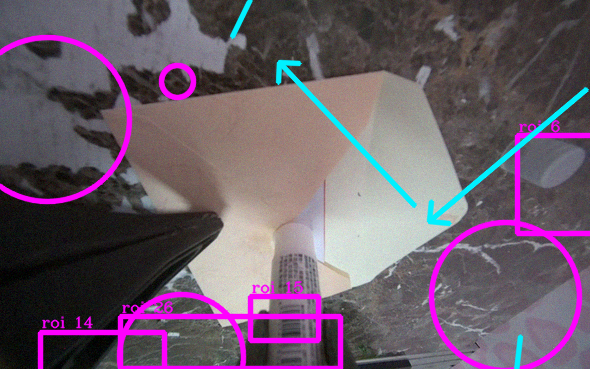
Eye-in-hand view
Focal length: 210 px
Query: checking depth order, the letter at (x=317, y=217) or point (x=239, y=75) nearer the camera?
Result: point (x=239, y=75)
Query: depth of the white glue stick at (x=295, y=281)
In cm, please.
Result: 9.3 centimetres
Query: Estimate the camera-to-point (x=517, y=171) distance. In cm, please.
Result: 13.4 centimetres
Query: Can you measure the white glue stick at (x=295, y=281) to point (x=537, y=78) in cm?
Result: 16.3 centimetres
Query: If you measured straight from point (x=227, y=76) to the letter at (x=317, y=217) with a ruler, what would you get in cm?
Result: 8.5 centimetres
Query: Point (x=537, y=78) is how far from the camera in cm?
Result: 11.2 centimetres
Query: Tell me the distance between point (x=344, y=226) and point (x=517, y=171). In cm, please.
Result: 11.7 centimetres
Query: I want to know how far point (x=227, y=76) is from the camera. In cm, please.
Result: 8.0 centimetres
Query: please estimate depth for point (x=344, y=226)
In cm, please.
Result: 13.7 centimetres
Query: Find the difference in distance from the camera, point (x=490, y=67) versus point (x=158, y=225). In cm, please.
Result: 2.6 centimetres
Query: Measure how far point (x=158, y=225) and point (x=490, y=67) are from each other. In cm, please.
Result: 16.6 centimetres
